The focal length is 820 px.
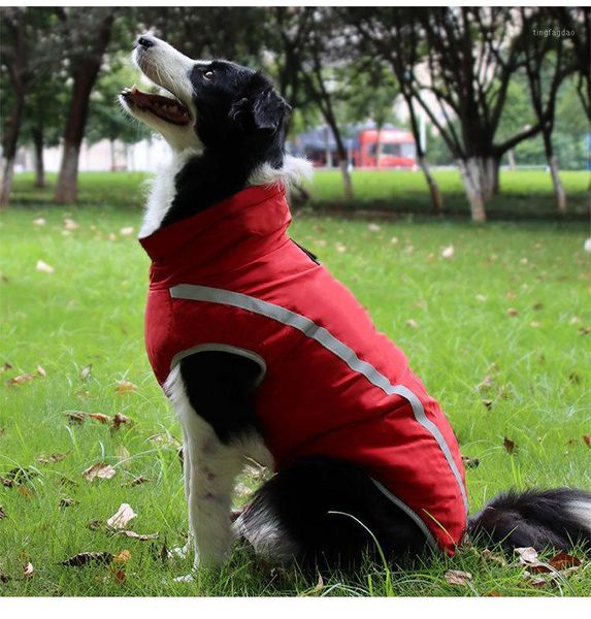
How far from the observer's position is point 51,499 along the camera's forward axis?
7.89ft

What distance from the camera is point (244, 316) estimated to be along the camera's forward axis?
1828 mm

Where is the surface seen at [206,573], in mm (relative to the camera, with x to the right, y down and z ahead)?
(-216, 643, 1992)

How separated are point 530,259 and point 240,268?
5.73 meters

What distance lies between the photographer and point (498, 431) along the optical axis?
3.03 meters

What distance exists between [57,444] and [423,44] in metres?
9.87

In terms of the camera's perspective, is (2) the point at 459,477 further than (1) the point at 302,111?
No

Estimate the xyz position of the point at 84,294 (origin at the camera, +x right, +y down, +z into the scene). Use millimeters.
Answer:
(-1317, -93, 5086)

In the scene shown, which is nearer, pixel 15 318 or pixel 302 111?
pixel 15 318

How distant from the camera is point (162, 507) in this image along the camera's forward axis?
238cm

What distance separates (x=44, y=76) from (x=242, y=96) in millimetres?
10845

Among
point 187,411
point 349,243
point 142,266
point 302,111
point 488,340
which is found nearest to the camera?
point 187,411

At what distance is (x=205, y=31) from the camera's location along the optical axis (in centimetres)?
1012

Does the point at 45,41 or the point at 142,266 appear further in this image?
the point at 45,41

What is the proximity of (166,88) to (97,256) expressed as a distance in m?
4.31

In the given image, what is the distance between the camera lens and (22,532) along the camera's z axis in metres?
2.21

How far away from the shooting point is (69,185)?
1217 cm

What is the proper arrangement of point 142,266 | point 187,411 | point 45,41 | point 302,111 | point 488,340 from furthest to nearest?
1. point 302,111
2. point 45,41
3. point 142,266
4. point 488,340
5. point 187,411

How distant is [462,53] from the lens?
10.5m

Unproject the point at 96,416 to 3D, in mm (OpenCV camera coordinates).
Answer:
(-748, 401, 3070)

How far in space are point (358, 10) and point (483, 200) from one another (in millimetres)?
3781

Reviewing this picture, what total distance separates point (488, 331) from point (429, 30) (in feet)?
22.8

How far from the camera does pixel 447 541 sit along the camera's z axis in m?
1.97
